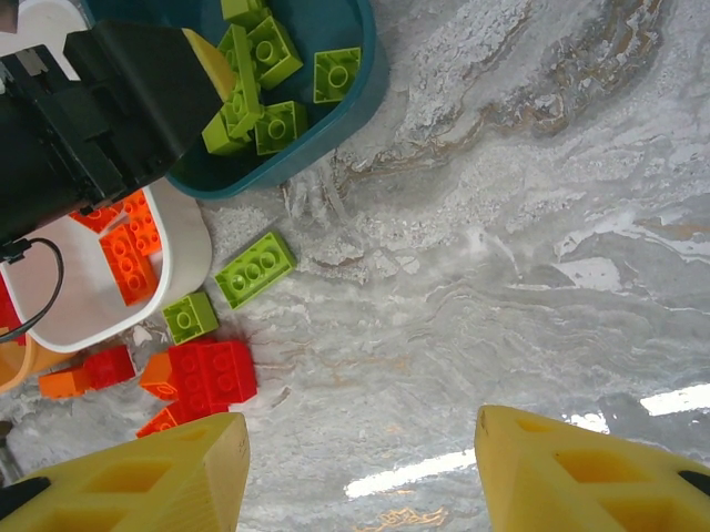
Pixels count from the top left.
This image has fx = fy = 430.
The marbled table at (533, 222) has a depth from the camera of 0.26 m.
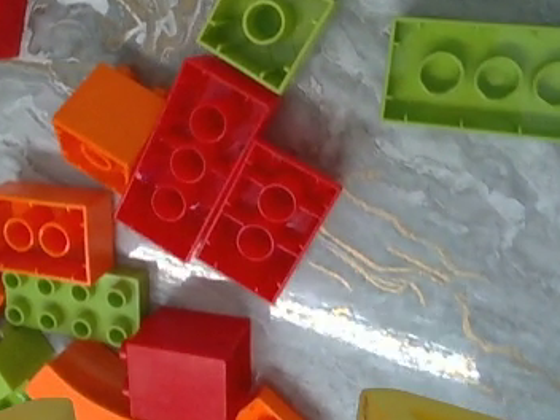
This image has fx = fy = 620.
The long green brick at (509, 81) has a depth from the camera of 0.19 m.
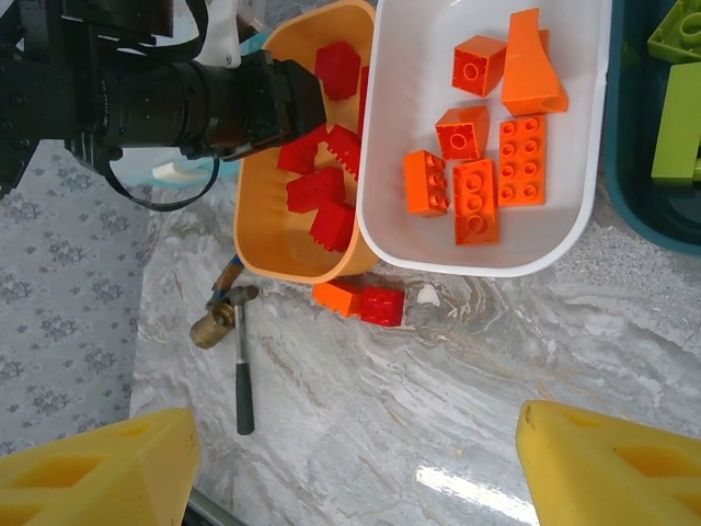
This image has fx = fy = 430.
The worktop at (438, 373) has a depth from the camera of 0.35 m.
